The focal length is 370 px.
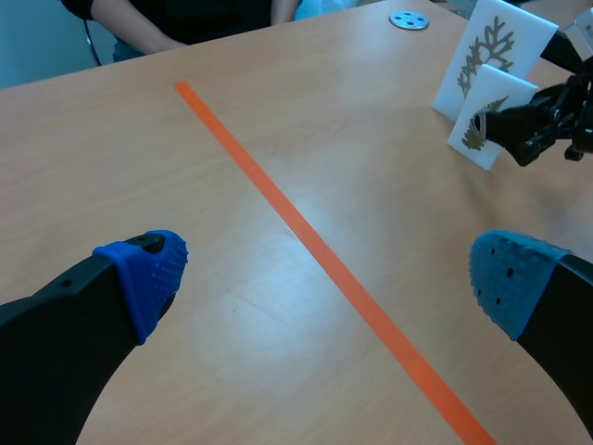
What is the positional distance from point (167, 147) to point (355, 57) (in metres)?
0.346

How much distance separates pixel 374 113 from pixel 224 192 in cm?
24.5

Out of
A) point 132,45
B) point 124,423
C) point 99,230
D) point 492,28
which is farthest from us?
point 132,45

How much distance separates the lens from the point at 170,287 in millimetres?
107

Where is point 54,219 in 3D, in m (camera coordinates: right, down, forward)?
(-0.248, -0.010, 0.365)

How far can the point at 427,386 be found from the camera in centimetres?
28.9

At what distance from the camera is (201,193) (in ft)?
1.300

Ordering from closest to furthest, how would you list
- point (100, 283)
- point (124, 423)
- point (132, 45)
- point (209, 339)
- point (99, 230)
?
point (100, 283) → point (124, 423) → point (209, 339) → point (99, 230) → point (132, 45)

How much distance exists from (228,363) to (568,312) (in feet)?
0.845

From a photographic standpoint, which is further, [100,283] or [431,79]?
[431,79]

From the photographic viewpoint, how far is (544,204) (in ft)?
1.384

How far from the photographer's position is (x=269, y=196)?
39.9 centimetres

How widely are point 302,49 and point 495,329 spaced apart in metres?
0.502

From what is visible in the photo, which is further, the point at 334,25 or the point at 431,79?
the point at 334,25

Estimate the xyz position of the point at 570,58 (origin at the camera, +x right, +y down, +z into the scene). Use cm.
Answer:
(51.5, -32.6, 68.7)

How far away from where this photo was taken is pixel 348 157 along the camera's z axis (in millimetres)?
447

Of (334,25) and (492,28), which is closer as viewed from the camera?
(492,28)

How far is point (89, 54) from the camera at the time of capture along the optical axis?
0.947 metres

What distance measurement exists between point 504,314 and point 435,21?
0.763 metres

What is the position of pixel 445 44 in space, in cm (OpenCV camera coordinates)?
(26.0, -33.1, 64.4)

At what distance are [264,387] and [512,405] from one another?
0.196 m

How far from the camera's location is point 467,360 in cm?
30.4

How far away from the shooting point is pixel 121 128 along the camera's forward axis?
17.82 inches
